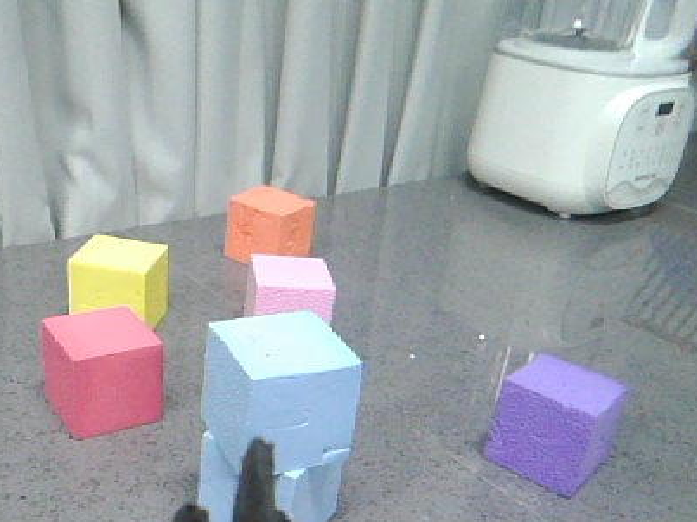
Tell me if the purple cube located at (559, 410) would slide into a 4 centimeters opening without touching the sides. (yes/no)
No.
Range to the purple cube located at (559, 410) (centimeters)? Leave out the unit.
51.3
